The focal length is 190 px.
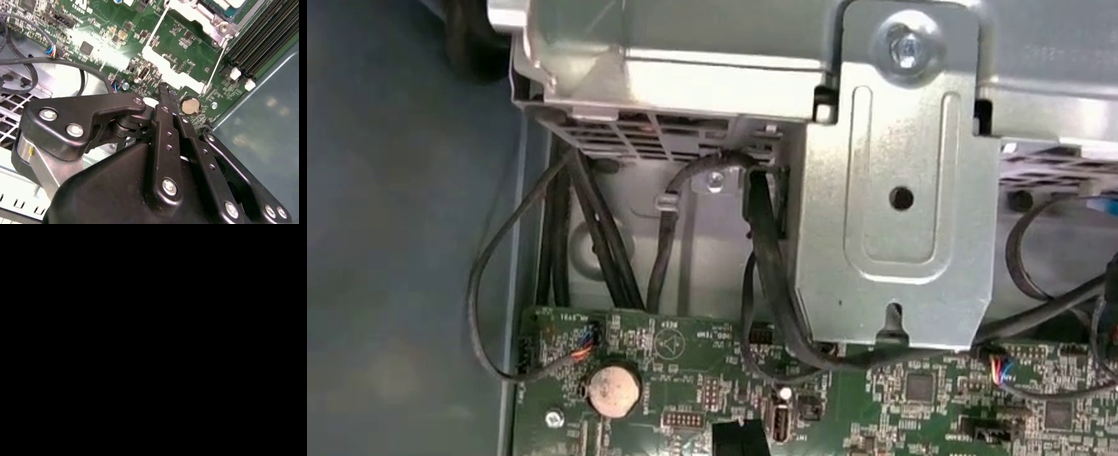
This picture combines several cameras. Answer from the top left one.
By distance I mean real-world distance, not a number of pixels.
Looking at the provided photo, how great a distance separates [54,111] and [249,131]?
182mm

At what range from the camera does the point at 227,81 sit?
0.639 feet

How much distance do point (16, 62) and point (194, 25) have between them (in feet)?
0.543

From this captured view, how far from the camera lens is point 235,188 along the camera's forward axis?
0.100 meters

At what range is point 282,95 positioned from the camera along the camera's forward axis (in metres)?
0.164

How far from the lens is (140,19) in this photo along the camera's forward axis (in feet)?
0.541

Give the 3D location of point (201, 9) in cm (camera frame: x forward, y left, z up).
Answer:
(15.4, -4.5, 8.6)

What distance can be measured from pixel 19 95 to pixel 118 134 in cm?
15.5

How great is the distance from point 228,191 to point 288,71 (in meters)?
0.152

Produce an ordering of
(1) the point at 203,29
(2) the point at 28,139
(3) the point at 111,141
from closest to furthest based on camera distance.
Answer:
(2) the point at 28,139, (3) the point at 111,141, (1) the point at 203,29

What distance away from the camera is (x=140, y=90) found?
201mm

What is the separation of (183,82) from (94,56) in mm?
94

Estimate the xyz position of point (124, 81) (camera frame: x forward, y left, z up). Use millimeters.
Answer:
(195, 25, 32)

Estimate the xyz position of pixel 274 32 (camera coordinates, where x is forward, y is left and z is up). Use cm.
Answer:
(16.7, -11.5, 7.2)

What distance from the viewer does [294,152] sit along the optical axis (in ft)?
0.667

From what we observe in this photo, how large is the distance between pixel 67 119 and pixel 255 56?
0.180 m

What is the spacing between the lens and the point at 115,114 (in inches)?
3.87

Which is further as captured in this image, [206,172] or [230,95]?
[230,95]

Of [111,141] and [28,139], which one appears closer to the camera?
[28,139]

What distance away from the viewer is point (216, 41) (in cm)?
16.7

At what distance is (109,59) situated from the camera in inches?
7.25

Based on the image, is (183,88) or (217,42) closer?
(217,42)

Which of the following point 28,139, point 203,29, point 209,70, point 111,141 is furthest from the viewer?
point 209,70
